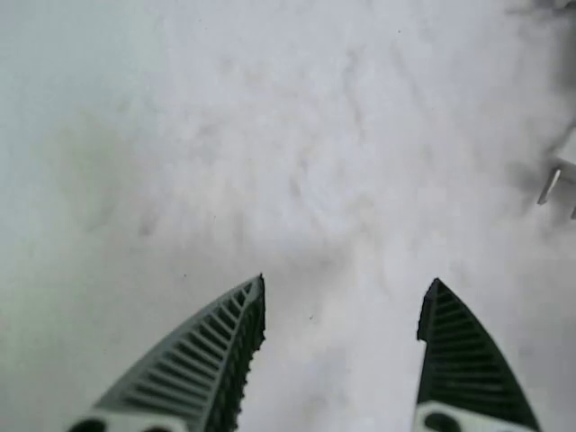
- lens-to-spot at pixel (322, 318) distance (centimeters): 16.9
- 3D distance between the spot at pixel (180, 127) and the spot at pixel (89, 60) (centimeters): 6.6
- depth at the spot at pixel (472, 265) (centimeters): 16.1
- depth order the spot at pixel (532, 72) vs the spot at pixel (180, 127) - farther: spot at pixel (180, 127)
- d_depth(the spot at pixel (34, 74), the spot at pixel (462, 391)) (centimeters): 13.4
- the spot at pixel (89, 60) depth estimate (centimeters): 21.3
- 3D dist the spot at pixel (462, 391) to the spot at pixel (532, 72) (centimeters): 14.4
